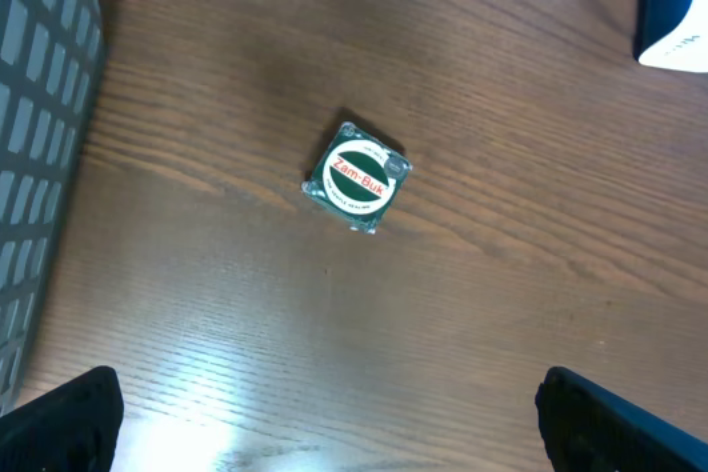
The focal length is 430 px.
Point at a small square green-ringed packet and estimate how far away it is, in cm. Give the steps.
Pixel: (354, 184)
Opposite edges: (334, 213), (381, 143)
Apparent size = sqrt((381 - 334)**2 + (213 - 143)**2) = 84 px
Physical size ~ 6.3 cm
Depth = focal length * physical size / apparent size = 430 * 6.3 / 84 = 32.2 cm
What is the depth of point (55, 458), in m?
0.079
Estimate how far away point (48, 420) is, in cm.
7.6
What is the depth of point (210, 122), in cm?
33.6
